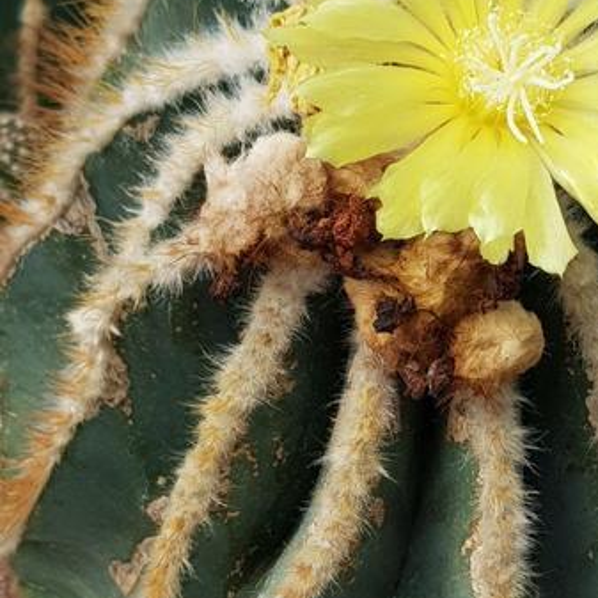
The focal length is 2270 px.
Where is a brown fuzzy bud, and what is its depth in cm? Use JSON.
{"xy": [256, 201], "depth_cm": 26.5}
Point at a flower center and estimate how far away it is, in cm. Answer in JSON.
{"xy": [511, 71], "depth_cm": 25.5}
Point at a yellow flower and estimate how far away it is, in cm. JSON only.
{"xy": [503, 54], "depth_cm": 25.9}
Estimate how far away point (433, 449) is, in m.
0.279
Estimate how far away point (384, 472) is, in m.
0.269
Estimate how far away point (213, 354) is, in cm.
27.7
